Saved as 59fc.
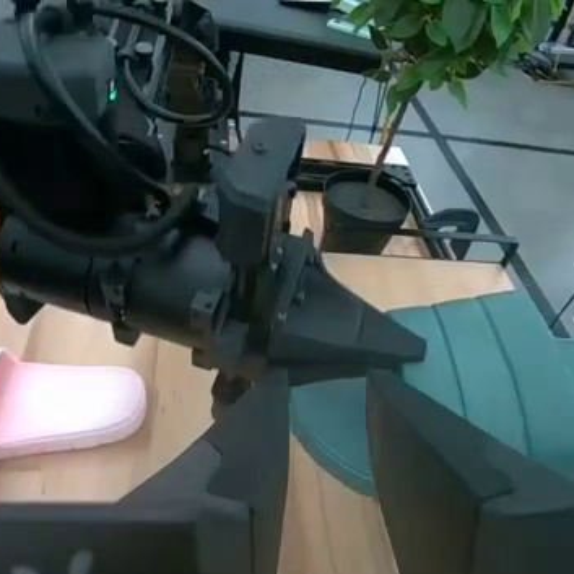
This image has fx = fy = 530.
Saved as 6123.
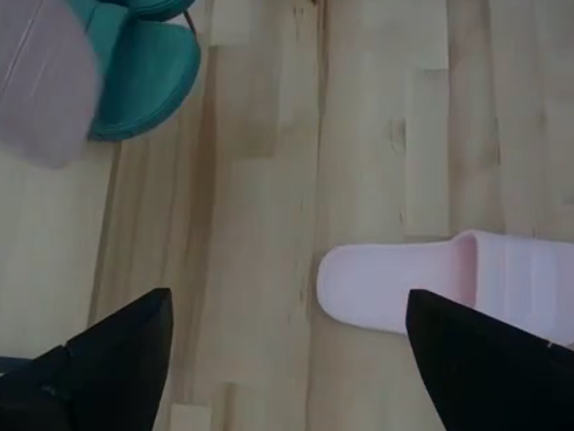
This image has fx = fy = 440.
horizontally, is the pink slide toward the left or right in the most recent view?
right
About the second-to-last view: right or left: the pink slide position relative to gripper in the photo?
left
